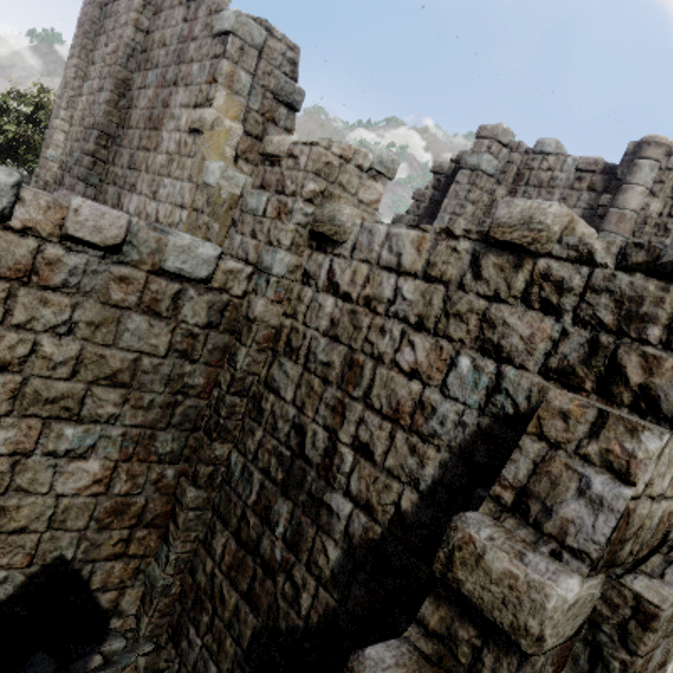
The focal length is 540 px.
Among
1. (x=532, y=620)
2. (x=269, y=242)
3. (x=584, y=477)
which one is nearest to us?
(x=532, y=620)

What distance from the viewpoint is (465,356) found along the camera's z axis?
4.89 meters

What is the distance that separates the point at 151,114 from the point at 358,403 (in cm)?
949

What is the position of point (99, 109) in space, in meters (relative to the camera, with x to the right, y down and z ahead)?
(-6.02, -5.75, 13.50)

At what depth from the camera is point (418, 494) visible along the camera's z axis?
495 cm

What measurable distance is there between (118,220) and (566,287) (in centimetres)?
443

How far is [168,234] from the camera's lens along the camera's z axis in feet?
20.2

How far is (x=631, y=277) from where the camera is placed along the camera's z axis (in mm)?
4016

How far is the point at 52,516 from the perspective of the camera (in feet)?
20.5

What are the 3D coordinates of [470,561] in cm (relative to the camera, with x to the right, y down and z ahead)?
(83, 139, 334)

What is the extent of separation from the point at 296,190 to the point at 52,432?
13.3ft

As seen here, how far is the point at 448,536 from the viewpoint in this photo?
3.47m

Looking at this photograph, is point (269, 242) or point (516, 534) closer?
point (516, 534)

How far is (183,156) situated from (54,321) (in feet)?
18.8

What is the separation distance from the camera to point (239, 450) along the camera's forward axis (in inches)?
279

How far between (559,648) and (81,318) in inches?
207

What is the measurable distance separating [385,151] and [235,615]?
619cm

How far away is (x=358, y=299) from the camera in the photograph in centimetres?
605

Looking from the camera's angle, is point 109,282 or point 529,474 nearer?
point 529,474

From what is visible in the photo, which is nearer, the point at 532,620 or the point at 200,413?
the point at 532,620

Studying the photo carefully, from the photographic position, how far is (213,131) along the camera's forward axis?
9.82 metres

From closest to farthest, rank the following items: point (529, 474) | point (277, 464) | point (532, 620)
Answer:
point (532, 620)
point (529, 474)
point (277, 464)

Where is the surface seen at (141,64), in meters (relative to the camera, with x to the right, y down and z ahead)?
(-4.79, -6.67, 13.10)
